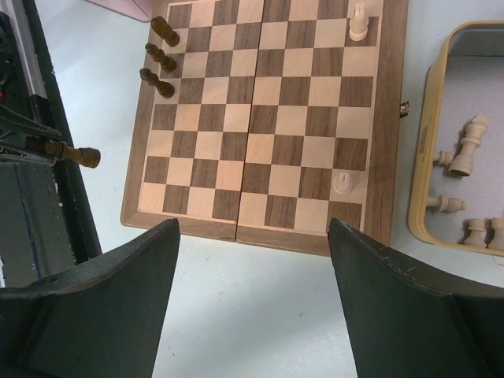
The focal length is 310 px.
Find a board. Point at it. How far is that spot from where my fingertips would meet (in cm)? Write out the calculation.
Where the fingertips would meet: at (252, 225), depth ≈ 14.9 cm
Board: at (284, 104), depth ≈ 31.0 cm
Ahead = object depth - fingertip depth = 31.0 - 14.9 = 16.1 cm
Right of the fingertips ≈ 3.1 cm
Down from the fingertips ≈ -10.4 cm
Distance = sqrt(ahead^2 + right^2 + down^2) = sqrt(16.1^2 + 3.1^2 + (-10.4)^2) = 19.4 cm
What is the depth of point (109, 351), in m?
0.079
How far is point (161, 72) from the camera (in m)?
0.356
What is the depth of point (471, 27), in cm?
24.4
